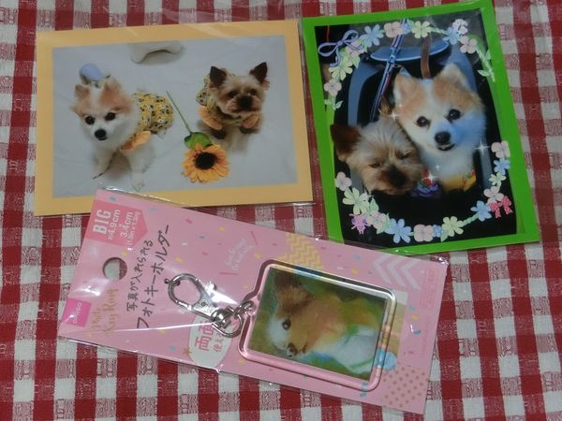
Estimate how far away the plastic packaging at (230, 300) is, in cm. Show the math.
Endpoints: (78, 261), (436, 339)
True size ≈ 14.9 cm
Size in pixels = √((436 − 78)² + (339 − 261)²) = 366 px
Focal length ≈ 970 px
Distance from the camera = focal length × true size / size in pixels = 970 × 14.9 / 366 = 39.5 cm
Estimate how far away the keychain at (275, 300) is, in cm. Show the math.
Endpoints: (78, 261), (435, 339)
True size ≈ 14.9 cm
Size in pixels = √((435 − 78)² + (339 − 261)²) = 365 px
Distance from the camera = focal length × true size / size in pixels = 970 × 14.9 / 365 = 39.6 cm
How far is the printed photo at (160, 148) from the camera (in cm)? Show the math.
Endpoints: (36, 123), (305, 109)
True size ≈ 11.7 cm
Size in pixels = √((305 − 36)² + (123 − 109)²) = 269 px
Distance from the camera = focal length × true size / size in pixels = 970 × 11.7 / 269 = 42.2 cm
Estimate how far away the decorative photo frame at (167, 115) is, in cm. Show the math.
Endpoints: (36, 123), (304, 109)
True size ≈ 11.7 cm
Size in pixels = √((304 − 36)² + (123 − 109)²) = 268 px
Distance from the camera = focal length × true size / size in pixels = 970 × 11.7 / 268 = 42.3 cm
